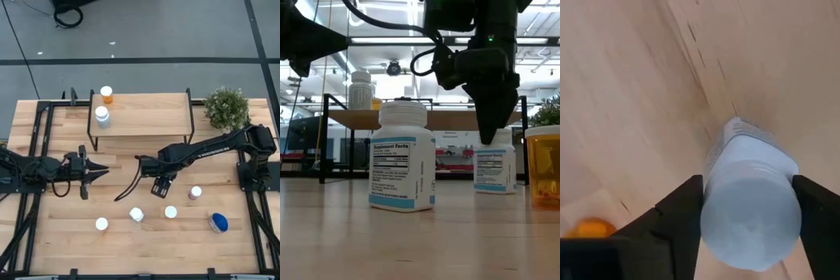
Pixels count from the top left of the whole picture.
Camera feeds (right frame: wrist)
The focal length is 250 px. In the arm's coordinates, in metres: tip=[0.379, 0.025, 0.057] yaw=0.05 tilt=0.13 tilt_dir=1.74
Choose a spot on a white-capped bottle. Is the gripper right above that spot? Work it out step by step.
White-capped bottle: pixel (750, 206)
Where the gripper would land: (750, 184)
Error right in the image ≈ -0.001 m
Error up in the image ≈ 0.000 m
Image right, in the arm's axes = (cos(yaw), sin(yaw)) = (cos(0.05), sin(0.05)) = (0.999, 0.050)
Image up, in the arm's axes = (-sin(yaw), cos(yaw)) = (-0.050, 0.999)
Move = error right · image right + error up · image up = -0.001 · (0.999, 0.050) + 0.000 · (-0.050, 0.999) = (-0.001, 0.000) m
Target = tip + move = (0.379, 0.025) + (-0.001, 0.000) = (0.378, 0.025) m
Distance to move = √((-0.001)² + 0.000²) = 0.001 m
Lined up (within 0.02 m)? 0.001 < 0.02, so yes
